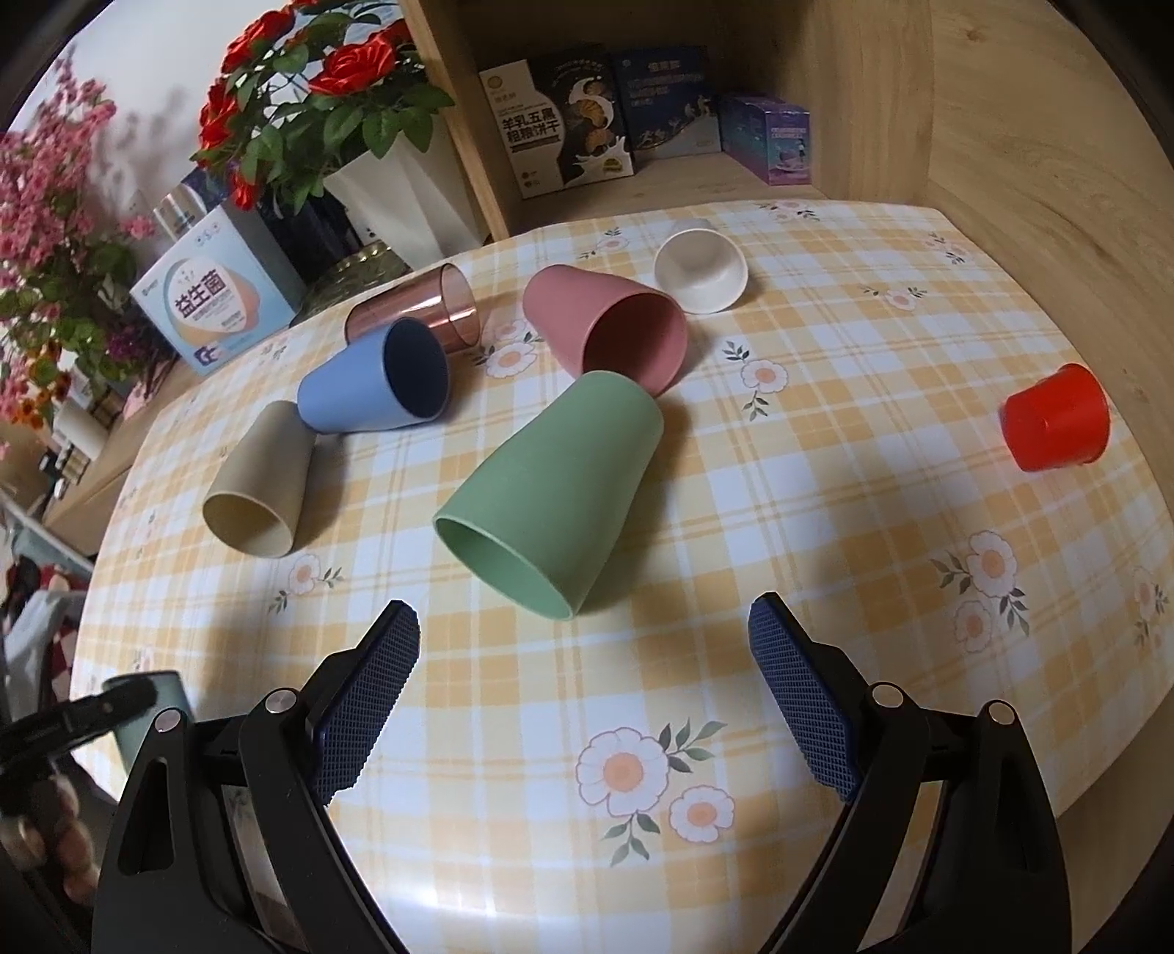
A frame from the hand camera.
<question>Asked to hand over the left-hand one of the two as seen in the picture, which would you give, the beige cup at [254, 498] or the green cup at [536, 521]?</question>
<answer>The beige cup</answer>
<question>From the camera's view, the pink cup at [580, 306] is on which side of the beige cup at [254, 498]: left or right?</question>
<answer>Right</answer>
